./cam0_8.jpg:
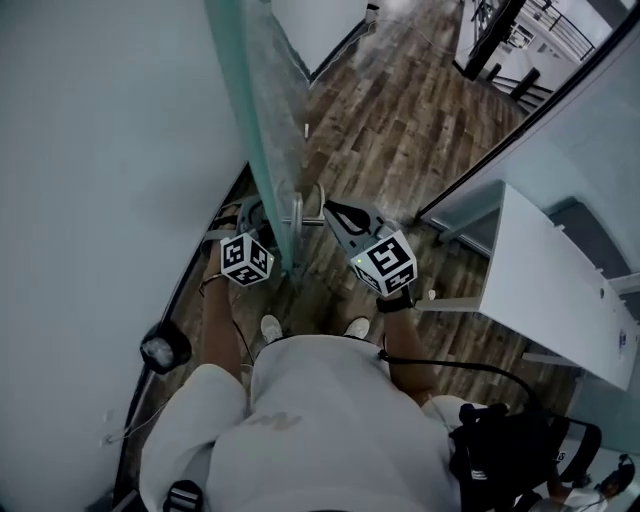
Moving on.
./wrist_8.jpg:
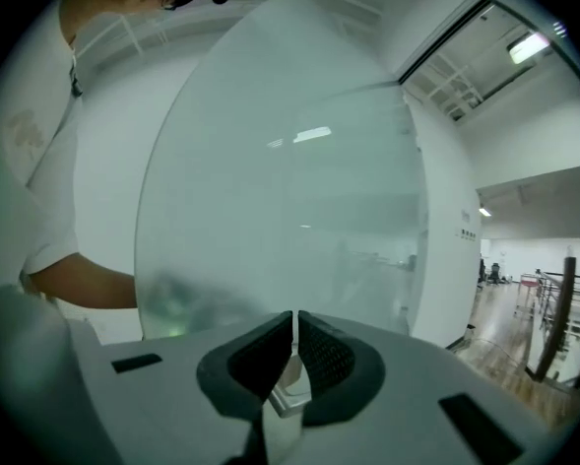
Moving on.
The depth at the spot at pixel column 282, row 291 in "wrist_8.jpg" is 29.6 inches.
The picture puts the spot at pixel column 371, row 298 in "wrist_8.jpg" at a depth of 27.0 inches.
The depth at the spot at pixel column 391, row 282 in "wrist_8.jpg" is 26.7 inches.
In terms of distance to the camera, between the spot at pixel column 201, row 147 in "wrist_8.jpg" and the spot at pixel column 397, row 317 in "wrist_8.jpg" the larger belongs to the spot at pixel column 201, row 147 in "wrist_8.jpg".
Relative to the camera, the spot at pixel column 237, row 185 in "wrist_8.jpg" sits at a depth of 30.9 inches.
